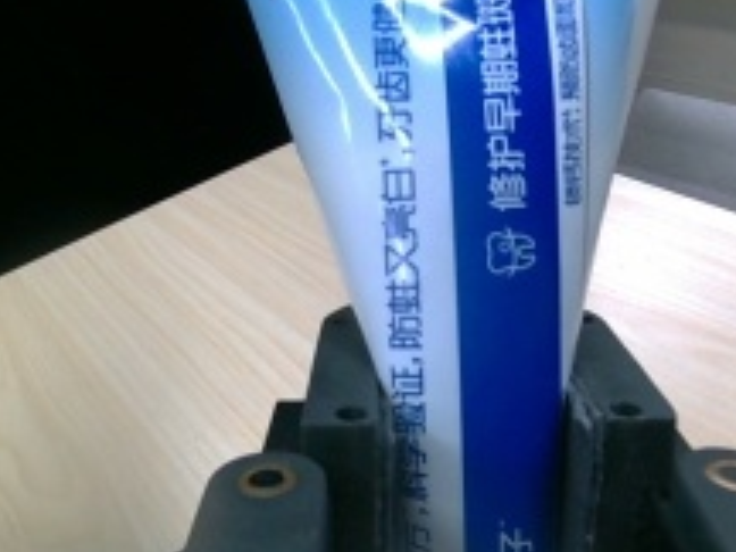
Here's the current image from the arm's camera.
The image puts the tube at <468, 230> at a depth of 7.8 cm.
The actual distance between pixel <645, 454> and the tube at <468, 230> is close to 3.0 cm.
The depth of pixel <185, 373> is 35.7 cm.
